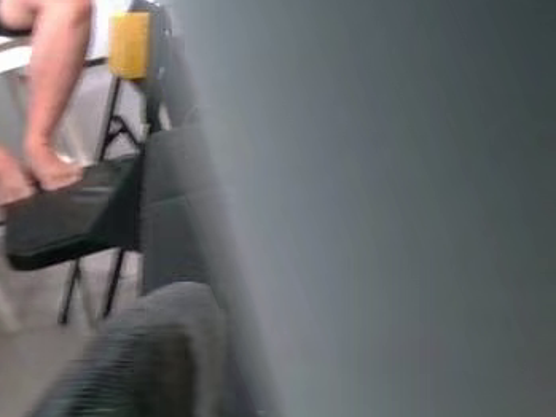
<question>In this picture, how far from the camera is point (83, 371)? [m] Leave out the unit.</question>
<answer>0.068</answer>
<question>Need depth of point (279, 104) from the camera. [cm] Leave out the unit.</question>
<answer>4.5</answer>
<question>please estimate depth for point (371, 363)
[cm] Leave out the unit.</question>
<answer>5.4</answer>
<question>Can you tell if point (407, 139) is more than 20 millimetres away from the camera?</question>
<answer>yes</answer>
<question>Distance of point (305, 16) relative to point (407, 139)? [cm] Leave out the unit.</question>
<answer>1.1</answer>
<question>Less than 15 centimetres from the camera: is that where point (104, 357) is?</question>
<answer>yes</answer>
